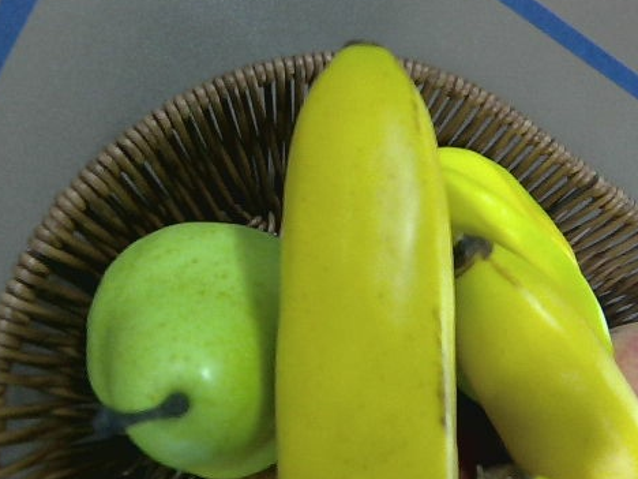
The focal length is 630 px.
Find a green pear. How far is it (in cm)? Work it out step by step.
Pixel: (181, 321)
Edge pixels: (179, 469), (185, 223)
Span in the image = √((185 - 179)² + (469 - 223)²) = 246 px
Real span ≈ 5.9 cm
Distance = focal length · real span / span in the image = 630 · 5.9 / 246 = 15.1 cm
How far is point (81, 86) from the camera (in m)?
0.210
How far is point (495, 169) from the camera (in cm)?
20.8
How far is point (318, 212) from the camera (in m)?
0.117
